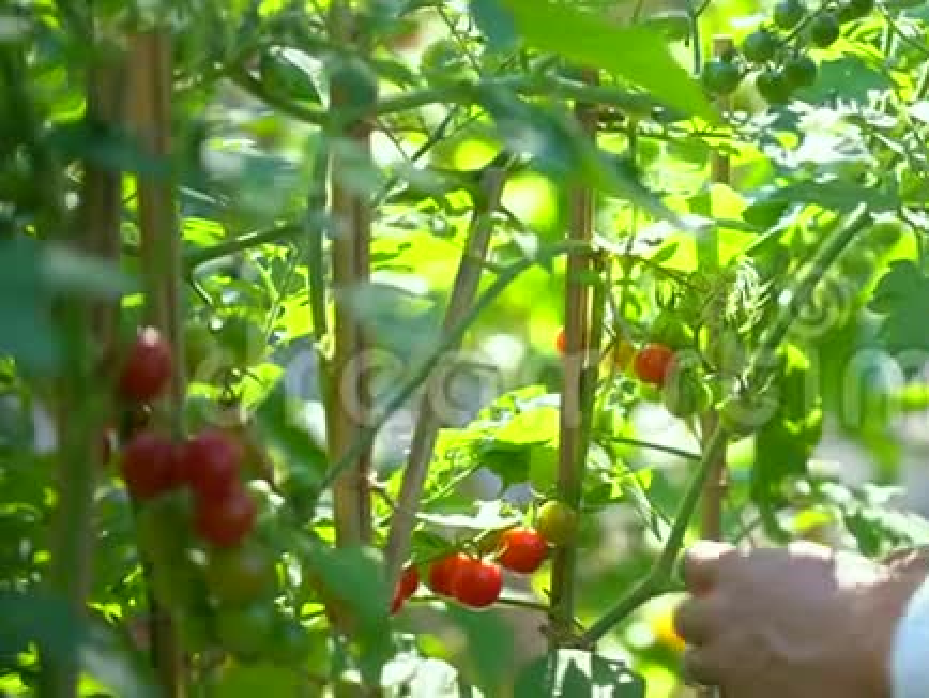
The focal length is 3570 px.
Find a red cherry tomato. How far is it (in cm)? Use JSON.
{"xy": [212, 463], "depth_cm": 137.5}
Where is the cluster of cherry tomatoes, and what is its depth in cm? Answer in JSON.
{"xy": [183, 459], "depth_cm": 137.9}
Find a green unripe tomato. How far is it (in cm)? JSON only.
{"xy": [240, 574], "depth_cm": 137.9}
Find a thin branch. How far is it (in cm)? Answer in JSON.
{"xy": [429, 399], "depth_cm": 169.4}
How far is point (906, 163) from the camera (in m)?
1.896
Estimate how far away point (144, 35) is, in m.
1.373
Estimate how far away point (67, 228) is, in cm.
138.6
